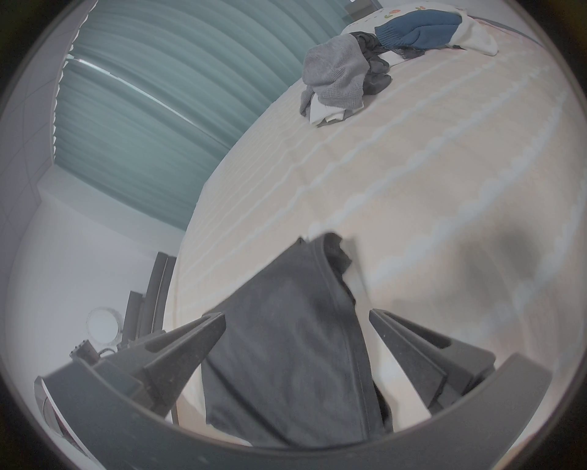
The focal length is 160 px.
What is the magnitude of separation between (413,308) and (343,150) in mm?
216

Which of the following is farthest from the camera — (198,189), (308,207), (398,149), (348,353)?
(198,189)

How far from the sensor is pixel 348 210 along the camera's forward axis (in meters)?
0.171

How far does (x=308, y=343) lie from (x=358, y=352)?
0.044 m

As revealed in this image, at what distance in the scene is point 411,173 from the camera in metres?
0.132

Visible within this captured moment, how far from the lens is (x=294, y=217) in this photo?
0.230 metres

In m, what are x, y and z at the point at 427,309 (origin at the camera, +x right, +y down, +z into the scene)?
(0.098, 0.054, 0.088)

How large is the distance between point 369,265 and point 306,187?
0.504ft

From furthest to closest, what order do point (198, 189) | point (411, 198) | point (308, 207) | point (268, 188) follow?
point (198, 189) → point (268, 188) → point (308, 207) → point (411, 198)

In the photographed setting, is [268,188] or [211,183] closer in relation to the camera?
[268,188]

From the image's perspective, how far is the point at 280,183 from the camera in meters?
0.302

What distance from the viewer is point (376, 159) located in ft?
0.548

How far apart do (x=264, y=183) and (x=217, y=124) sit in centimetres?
135.2

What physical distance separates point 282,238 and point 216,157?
5.388ft

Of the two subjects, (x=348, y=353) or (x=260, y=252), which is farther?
(x=260, y=252)

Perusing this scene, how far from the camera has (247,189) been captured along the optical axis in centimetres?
41.8

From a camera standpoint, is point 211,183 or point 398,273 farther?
point 211,183

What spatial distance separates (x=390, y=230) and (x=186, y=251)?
88.7cm

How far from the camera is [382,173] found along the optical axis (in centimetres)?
15.6

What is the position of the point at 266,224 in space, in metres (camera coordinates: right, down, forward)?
(-0.047, -0.019, 0.276)

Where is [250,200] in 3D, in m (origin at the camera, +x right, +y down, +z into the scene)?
(-0.105, -0.083, 0.372)

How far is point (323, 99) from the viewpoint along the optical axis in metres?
0.228

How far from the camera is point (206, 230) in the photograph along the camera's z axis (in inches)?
22.18
